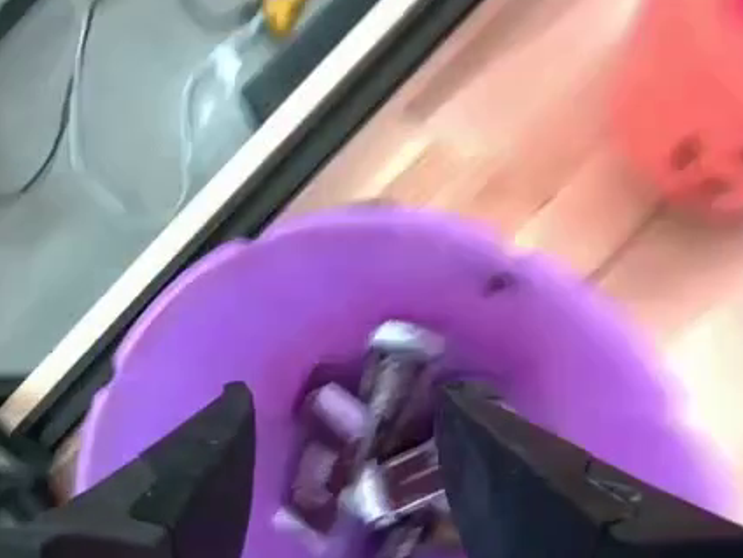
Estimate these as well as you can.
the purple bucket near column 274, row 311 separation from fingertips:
10.7 cm
